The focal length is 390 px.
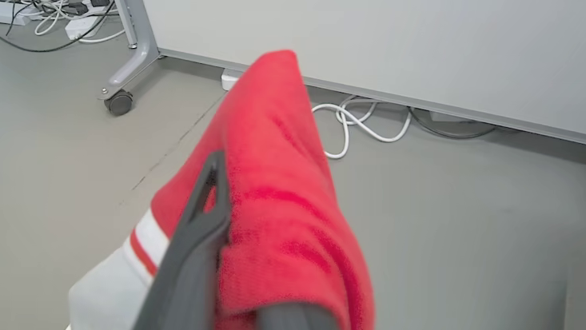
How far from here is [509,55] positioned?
644 mm

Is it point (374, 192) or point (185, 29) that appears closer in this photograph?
point (374, 192)

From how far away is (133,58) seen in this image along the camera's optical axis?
902mm

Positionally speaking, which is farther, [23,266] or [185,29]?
[185,29]

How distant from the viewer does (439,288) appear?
60.7 cm

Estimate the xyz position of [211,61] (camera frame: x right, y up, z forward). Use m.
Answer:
(-0.195, 0.246, 0.903)

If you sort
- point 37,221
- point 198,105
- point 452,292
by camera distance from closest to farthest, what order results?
point 452,292 → point 37,221 → point 198,105

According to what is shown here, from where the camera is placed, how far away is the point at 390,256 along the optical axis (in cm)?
64.1

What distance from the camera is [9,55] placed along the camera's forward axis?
108.1 centimetres

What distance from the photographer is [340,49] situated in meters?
0.747

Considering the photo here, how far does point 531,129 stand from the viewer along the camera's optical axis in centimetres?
72.1

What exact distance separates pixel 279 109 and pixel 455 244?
0.621 metres

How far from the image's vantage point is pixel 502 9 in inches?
23.51

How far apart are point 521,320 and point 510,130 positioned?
0.391 metres

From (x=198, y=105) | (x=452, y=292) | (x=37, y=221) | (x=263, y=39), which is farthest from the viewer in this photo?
(x=198, y=105)

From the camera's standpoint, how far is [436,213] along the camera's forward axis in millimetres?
692

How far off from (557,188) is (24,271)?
0.921m

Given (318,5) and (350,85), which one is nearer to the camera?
(318,5)

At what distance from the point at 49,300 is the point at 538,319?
713mm

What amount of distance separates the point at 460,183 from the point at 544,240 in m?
0.149

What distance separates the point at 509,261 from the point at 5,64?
1.334 m

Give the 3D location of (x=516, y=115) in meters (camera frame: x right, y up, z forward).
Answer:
(0.379, 0.086, 0.714)

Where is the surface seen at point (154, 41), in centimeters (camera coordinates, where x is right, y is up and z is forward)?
(-34.5, 31.0, 92.5)
